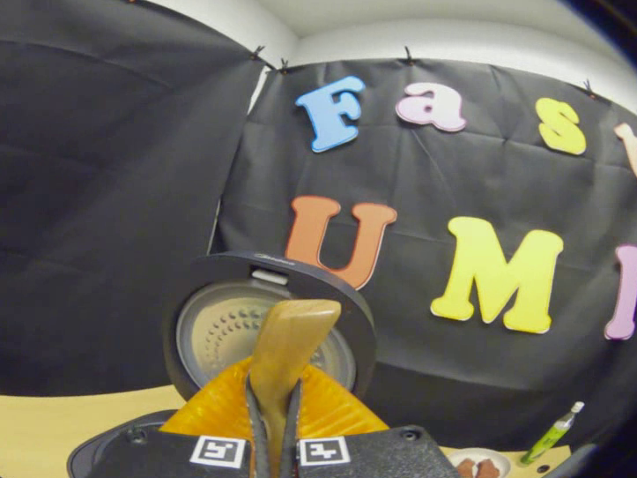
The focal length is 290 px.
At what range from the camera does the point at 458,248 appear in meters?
0.682

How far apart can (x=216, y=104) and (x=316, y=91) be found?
0.386 meters

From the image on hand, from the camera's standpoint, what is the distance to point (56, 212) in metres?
0.502

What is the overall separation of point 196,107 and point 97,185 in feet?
1.474

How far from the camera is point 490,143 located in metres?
0.717

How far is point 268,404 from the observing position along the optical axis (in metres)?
0.096

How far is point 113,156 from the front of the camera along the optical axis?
24.19 inches

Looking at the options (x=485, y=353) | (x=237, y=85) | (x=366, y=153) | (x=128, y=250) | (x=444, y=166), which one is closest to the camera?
(x=485, y=353)

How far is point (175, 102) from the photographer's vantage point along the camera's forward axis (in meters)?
0.749

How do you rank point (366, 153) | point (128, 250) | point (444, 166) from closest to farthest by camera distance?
point (128, 250) < point (444, 166) < point (366, 153)

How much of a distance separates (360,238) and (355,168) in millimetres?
244

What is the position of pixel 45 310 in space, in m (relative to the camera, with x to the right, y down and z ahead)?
(-0.699, 0.213, 0.464)

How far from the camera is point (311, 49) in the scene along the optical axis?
5.779 ft

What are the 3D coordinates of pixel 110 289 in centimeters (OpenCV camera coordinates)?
(-55.7, 15.6, 61.5)

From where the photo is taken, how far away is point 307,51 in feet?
5.799

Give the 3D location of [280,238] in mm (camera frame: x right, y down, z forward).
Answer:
(-110, -2, 836)

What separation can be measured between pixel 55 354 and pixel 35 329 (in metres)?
0.101

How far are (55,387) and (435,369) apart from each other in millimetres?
1055

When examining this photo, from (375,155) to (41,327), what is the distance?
1120 mm

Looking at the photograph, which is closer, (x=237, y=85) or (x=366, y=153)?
(x=366, y=153)

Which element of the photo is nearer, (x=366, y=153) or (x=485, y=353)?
(x=485, y=353)

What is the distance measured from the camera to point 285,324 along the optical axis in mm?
98

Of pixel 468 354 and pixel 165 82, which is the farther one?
pixel 165 82
